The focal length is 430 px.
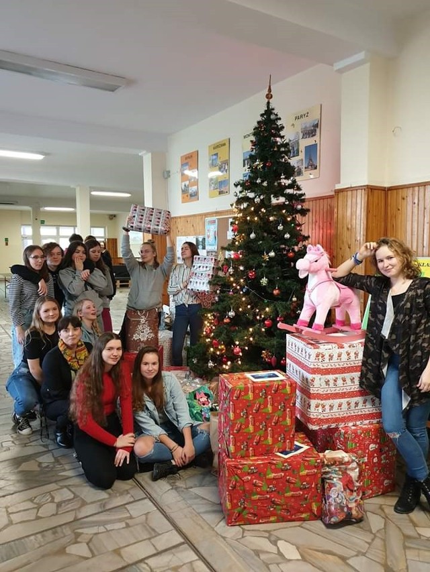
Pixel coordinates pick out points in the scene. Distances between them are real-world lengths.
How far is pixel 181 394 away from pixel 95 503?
829 mm

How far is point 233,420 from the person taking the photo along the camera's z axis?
86.9 inches

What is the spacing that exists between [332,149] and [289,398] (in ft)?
9.10

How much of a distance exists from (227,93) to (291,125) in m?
1.03

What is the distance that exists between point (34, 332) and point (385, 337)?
7.99 ft

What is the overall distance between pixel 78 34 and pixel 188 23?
1.18 meters

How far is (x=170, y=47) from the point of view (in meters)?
3.87

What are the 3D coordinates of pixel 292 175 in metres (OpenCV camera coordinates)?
(0.65, -0.93, 3.58)

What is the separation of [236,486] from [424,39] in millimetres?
3508

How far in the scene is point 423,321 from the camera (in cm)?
215

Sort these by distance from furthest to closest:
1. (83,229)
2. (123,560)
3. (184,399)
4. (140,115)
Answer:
(83,229), (140,115), (184,399), (123,560)

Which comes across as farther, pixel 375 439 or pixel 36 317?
pixel 36 317

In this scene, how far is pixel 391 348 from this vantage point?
7.34 feet

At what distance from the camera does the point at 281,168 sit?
3.51m

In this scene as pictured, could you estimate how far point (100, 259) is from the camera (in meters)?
4.42

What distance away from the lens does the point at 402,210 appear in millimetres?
3559

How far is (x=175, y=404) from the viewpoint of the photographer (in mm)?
2869

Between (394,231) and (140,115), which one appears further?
(140,115)

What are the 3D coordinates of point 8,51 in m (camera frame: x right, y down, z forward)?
(-1.88, -2.15, 3.91)

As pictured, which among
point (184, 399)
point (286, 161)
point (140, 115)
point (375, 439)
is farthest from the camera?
point (140, 115)

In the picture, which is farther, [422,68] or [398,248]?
[422,68]

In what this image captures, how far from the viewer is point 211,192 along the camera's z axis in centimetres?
603

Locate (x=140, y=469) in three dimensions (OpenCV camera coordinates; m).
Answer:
(-0.48, 1.18, 2.75)
